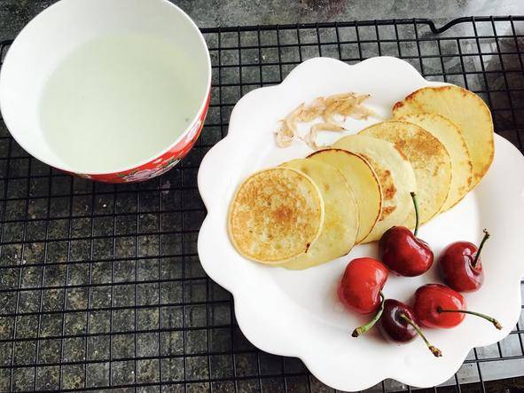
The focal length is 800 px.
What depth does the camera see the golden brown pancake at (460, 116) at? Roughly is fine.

44 centimetres

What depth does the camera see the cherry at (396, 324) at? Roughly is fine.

41 centimetres

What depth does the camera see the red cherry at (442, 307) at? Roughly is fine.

41 centimetres

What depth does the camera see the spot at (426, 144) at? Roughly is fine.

43 centimetres

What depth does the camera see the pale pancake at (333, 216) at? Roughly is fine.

42 centimetres

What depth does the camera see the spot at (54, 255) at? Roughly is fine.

46 centimetres

